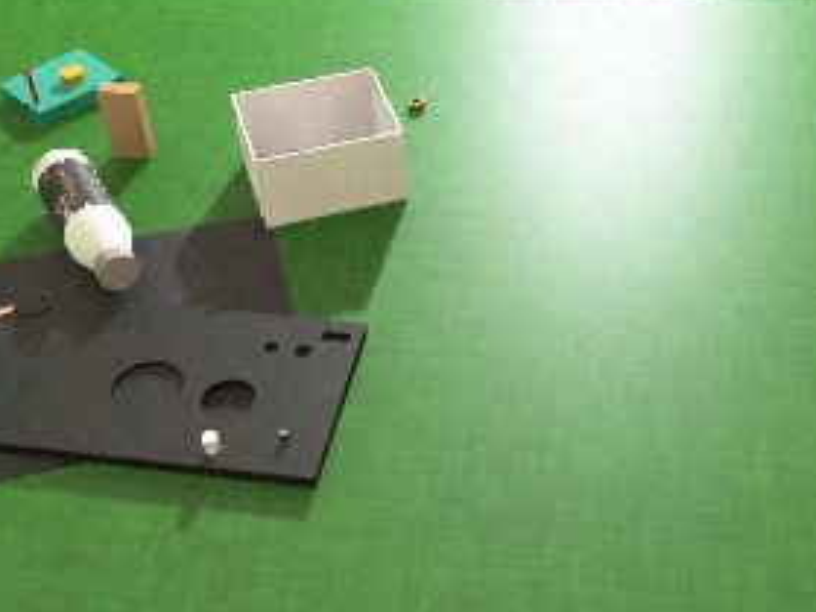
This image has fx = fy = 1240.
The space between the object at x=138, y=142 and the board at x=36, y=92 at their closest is 7.3 cm.
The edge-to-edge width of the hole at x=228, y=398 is 3.6 cm.
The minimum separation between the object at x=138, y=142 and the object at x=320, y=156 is 7.8 cm.
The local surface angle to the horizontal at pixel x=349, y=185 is 90°.
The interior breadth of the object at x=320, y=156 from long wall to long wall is 9.5 cm.
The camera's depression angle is 41°.
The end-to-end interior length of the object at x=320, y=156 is 11.3 cm.
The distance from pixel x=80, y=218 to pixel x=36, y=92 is 22.7 cm.
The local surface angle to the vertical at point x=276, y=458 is 88°.
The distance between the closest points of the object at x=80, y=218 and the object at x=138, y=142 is 4.8 cm.
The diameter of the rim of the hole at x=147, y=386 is 4.8 cm.
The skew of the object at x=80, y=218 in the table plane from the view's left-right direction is 62°.
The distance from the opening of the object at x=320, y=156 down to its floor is 6.1 cm.
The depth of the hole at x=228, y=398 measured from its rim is 0.8 cm.
